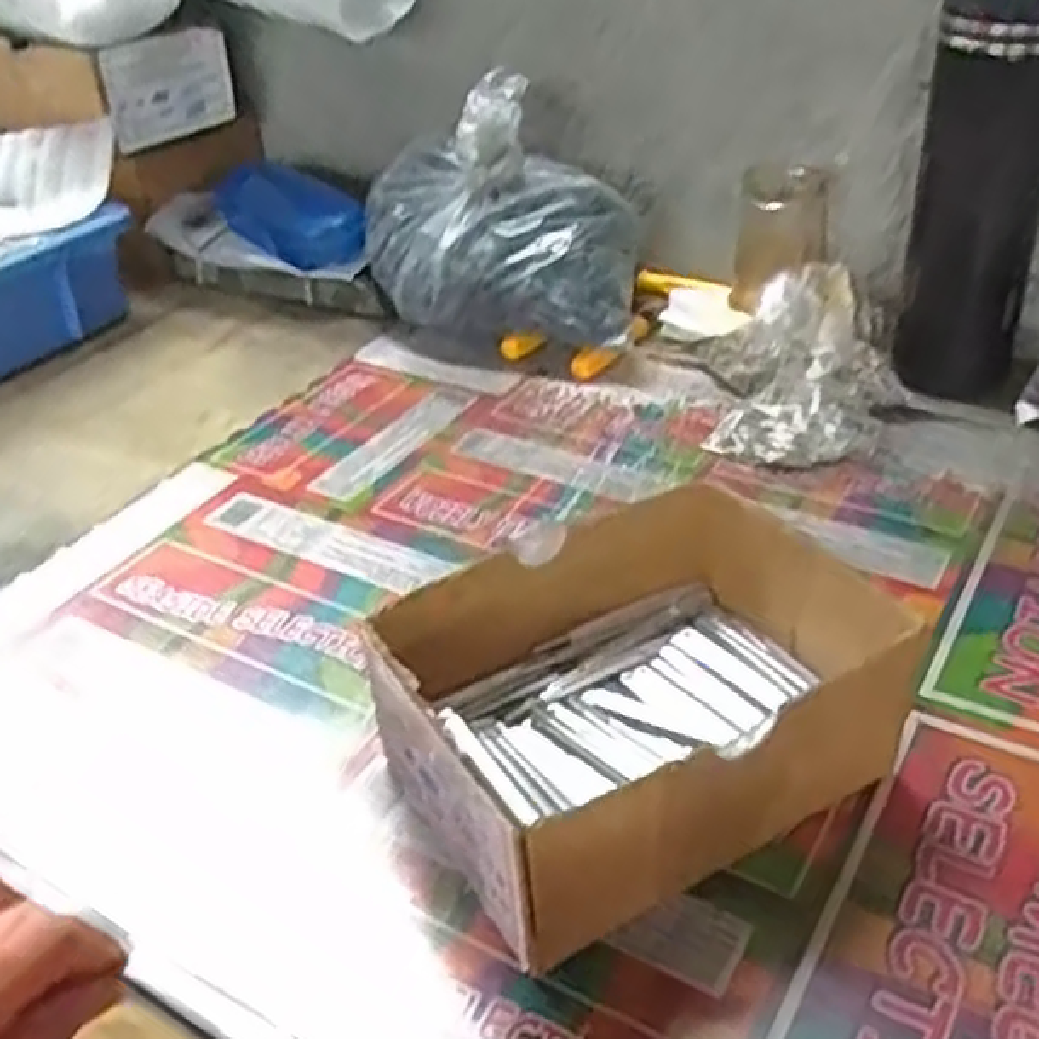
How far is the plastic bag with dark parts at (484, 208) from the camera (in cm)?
69.4
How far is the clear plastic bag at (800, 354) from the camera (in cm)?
60.0
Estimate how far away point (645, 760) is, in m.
0.36
